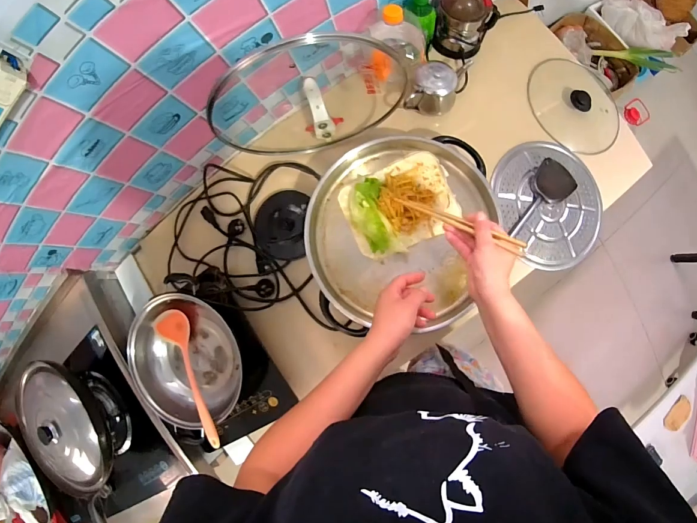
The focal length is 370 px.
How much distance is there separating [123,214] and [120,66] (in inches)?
15.12

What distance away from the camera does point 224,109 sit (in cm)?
62.1

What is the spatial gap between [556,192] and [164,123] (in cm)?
79.2

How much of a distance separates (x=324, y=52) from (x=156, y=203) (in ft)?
1.600

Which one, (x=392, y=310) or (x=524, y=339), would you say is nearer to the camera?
(x=524, y=339)

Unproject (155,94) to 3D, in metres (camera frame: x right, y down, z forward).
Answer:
(-0.302, -0.266, 0.479)

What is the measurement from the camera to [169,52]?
42.2 cm

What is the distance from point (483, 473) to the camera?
23.1 centimetres

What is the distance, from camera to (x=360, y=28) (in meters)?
0.648

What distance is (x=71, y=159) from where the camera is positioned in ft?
1.461

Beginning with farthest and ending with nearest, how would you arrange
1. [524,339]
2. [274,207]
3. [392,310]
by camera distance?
[274,207] → [392,310] → [524,339]

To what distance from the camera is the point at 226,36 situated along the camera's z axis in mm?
470

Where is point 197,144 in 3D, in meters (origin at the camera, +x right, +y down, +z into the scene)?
(-0.293, -0.231, 0.655)

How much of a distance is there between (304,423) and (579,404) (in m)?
0.319

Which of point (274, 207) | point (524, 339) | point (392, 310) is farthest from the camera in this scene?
point (274, 207)

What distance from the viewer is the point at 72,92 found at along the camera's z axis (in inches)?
13.85

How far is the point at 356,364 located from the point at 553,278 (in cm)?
122.6

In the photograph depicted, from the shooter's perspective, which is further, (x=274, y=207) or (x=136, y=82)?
(x=274, y=207)

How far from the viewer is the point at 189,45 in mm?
437

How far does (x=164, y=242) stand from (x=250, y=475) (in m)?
0.666

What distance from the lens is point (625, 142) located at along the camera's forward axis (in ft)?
2.387

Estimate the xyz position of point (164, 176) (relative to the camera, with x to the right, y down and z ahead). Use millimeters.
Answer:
(-381, -181, 687)
